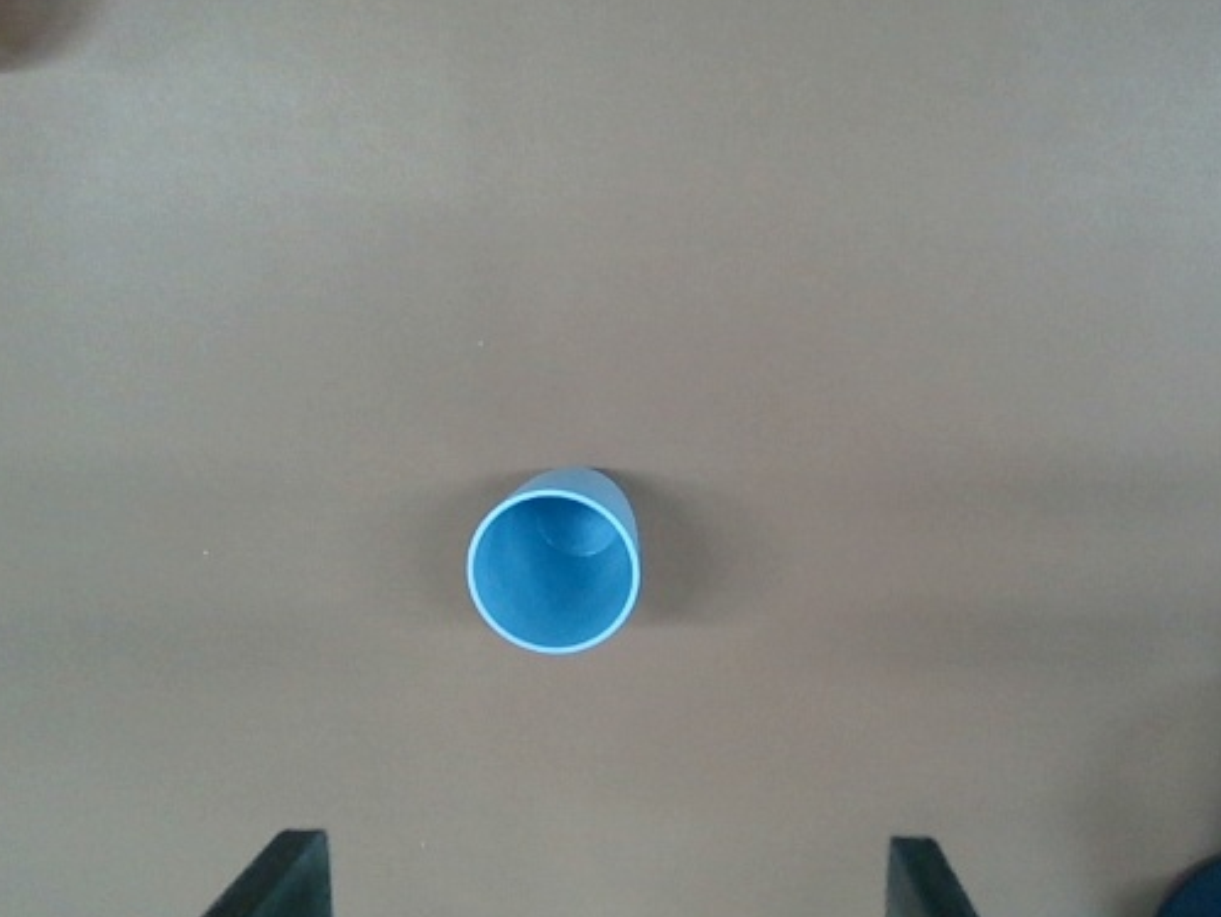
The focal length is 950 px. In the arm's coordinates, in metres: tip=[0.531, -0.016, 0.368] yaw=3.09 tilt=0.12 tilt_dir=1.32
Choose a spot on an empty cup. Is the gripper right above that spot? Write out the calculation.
Empty cup: at (555, 560)
Where the gripper would land: (669, 465)
Error right in the picture ≈ -0.063 m
Error up in the picture ≈ -0.049 m
Picture right, in the arm's axes = (cos(yaw), sin(yaw)) = (cos(3.09), sin(3.09)) = (-0.999, 0.052)
Picture up, in the arm's axes = (-sin(yaw), cos(yaw)) = (-0.052, -0.999)
Move = error right × picture right + error up × picture up = -0.063 × (-0.999, 0.052) + (-0.049) × (-0.052, -0.999) = (0.065, 0.046) m
New position = tip + move = (0.531, -0.016) + (0.065, 0.046) = (0.596, 0.030) m
Distance to move = √(0.065² + 0.046²) = 0.080 m
Lined up (within 0.02 m)? 0.080 ≥ 0.02, so no
